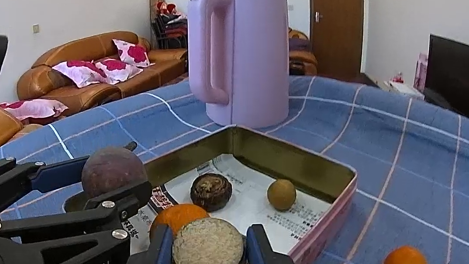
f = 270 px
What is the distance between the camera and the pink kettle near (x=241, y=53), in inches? 13.5 inches
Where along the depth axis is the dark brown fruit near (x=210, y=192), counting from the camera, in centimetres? 23.4 centimetres
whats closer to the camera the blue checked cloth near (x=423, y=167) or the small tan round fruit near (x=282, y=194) the small tan round fruit
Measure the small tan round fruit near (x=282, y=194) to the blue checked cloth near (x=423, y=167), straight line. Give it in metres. 0.220 metres
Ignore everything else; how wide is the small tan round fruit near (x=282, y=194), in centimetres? 2.7 centimetres
